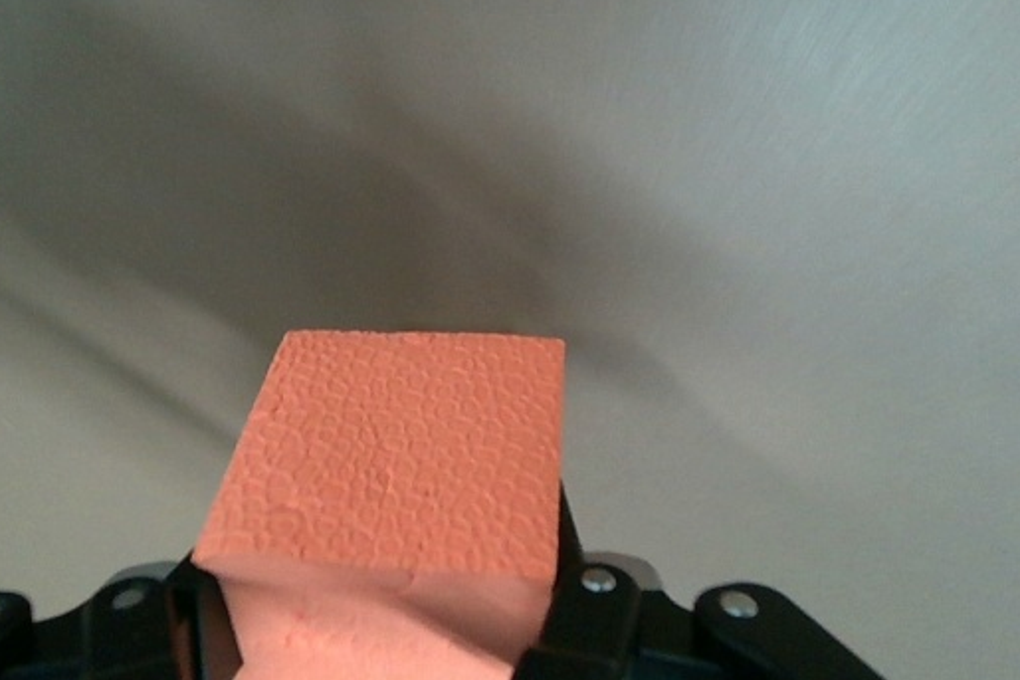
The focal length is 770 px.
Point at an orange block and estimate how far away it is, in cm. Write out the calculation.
Location: (381, 532)
Endpoints: (207, 518), (558, 528)
Span in the image = √((558 − 207)² + (528 − 518)²) = 351 px
True span ≈ 5.5 cm
Depth = focal length × true span / span in the image = 770 × 5.5 / 351 = 12.1 cm
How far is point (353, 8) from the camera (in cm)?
16.2
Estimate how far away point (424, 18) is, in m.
0.161
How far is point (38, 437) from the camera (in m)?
0.232
